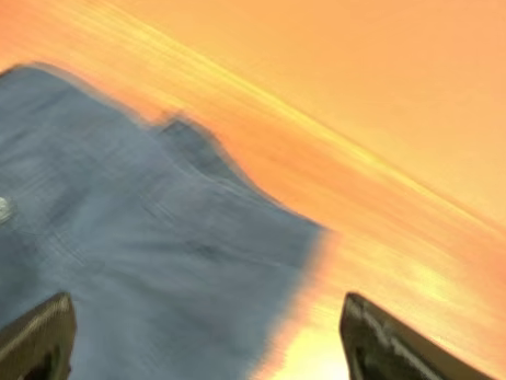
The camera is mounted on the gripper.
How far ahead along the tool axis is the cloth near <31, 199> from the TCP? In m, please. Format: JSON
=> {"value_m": 0.222}
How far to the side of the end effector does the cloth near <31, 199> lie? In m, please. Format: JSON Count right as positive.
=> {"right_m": -0.169}
